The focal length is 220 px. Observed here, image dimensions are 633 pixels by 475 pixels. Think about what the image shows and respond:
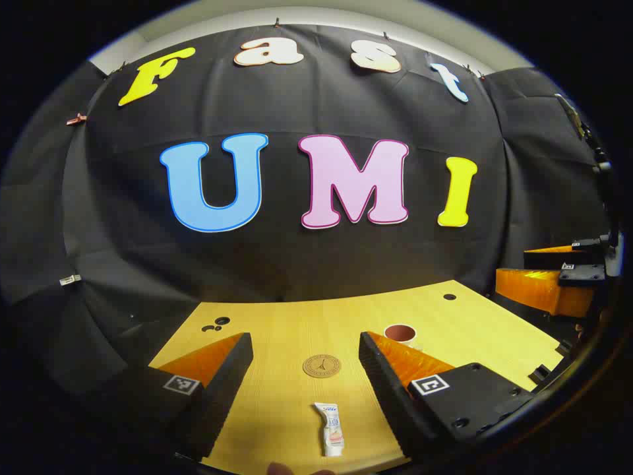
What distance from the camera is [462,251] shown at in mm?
758

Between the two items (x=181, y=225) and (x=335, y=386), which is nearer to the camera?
(x=335, y=386)

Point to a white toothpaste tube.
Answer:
(330, 429)

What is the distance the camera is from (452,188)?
0.659 metres

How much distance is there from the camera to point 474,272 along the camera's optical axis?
2.647 feet

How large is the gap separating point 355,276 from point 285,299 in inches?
10.52

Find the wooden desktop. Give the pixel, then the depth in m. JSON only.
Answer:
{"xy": [294, 330], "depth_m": 0.578}

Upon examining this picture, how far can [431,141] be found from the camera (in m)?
0.599

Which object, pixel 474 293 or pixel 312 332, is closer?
pixel 312 332

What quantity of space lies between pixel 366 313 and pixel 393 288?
18.2 cm

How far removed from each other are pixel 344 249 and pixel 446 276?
513mm

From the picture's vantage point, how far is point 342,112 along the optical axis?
0.544 m

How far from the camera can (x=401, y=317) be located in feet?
2.028

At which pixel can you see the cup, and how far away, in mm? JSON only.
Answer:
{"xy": [400, 334], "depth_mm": 422}

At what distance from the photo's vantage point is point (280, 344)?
0.509 m

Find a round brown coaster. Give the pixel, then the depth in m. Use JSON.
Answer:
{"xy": [322, 365], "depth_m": 0.421}

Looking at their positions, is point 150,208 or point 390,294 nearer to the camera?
point 150,208

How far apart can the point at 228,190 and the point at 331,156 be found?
0.318m

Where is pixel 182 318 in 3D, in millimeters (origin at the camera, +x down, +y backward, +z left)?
(356, -642, 517)

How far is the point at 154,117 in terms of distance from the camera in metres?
0.436

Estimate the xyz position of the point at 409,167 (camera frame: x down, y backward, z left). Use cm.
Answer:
(-26.4, -62.3, -31.0)
